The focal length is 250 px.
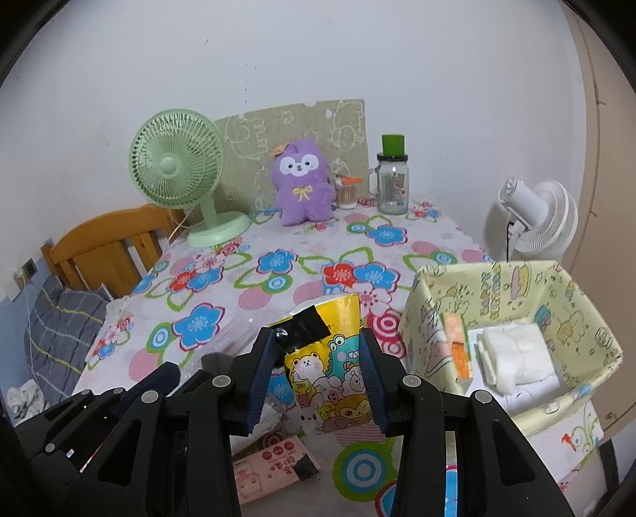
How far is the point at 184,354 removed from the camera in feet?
0.904

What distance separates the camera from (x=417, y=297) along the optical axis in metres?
0.191

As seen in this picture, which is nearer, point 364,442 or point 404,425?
point 404,425

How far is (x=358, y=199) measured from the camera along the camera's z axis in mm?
652

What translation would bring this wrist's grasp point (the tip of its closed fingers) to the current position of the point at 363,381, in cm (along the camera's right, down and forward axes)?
(2.0, 1.2, -2.9)

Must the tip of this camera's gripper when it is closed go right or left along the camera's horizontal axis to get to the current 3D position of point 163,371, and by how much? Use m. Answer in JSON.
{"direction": "left", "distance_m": 0.098}

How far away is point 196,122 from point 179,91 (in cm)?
28.4

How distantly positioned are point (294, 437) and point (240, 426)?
152 millimetres

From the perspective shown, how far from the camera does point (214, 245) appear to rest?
20.86 inches

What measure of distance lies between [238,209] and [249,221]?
109 mm

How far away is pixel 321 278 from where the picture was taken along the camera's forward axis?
376 millimetres

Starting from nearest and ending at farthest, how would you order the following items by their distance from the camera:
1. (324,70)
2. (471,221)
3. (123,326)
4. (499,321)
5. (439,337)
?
(439,337)
(499,321)
(123,326)
(324,70)
(471,221)

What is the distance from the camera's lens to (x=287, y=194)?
0.532m

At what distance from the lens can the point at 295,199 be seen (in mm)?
529

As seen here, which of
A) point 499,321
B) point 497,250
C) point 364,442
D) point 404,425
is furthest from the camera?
point 497,250

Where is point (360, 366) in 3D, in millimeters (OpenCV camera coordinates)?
(21, 45, 110)

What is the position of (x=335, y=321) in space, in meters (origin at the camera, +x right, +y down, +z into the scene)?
(0.010, 0.024, 0.122)

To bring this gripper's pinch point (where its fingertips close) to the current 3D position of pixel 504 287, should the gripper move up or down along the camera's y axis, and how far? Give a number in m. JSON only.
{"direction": "up", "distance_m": 0.021}

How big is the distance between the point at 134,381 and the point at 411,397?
0.338m

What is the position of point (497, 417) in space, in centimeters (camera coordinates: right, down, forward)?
(5.8, 4.6, 5.1)

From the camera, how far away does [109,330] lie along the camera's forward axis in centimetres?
31.8

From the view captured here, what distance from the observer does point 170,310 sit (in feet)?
1.159

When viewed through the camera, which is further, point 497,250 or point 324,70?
point 497,250

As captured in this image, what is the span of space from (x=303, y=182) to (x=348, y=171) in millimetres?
172

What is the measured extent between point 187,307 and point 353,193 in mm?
456

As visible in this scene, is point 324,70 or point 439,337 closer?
point 439,337

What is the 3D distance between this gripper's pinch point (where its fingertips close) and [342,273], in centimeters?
26.0
